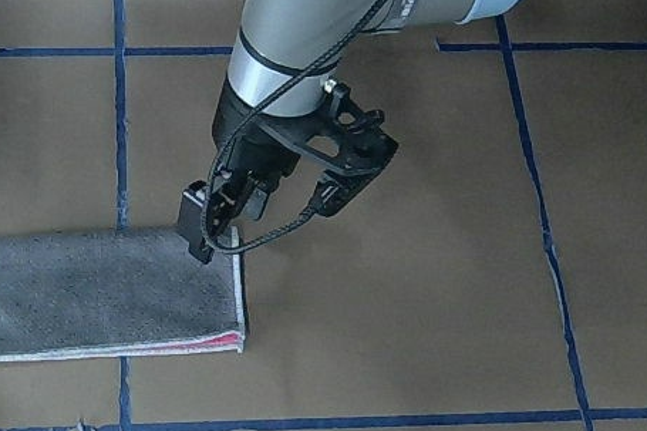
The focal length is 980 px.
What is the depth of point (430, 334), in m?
0.89
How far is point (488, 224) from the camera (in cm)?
92.9
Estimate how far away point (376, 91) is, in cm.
99.3
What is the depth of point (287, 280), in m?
0.90
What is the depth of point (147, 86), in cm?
97.8
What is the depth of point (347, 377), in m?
0.86
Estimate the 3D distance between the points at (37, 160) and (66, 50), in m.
0.13
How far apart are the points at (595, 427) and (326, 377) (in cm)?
23.6
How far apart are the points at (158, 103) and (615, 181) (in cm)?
45.5
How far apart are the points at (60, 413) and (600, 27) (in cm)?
69.7
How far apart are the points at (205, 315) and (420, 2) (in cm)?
33.7
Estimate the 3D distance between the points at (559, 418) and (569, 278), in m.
0.14
